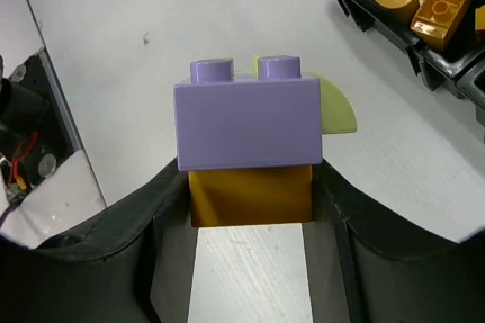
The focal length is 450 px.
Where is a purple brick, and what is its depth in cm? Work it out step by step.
Location: (243, 120)
Edge pixels: (176, 116), (320, 109)
Size in pixels = √((320 - 176)² + (116 - 109)²) = 144 px
Real size ≈ 3.2 cm
Depth = focal length · real size / size in pixels = 450 · 3.2 / 144 = 10.0 cm
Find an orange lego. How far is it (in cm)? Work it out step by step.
Location: (448, 0)
Edge pixels: (423, 1), (460, 21)
Size in pixels = √((460 - 423)² + (21 - 1)²) = 42 px
Real size ≈ 3.5 cm
Depth = focal length · real size / size in pixels = 450 · 3.5 / 42 = 37.5 cm
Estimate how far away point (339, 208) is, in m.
0.09
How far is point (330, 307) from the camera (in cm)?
8.8
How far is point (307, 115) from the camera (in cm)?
9.7
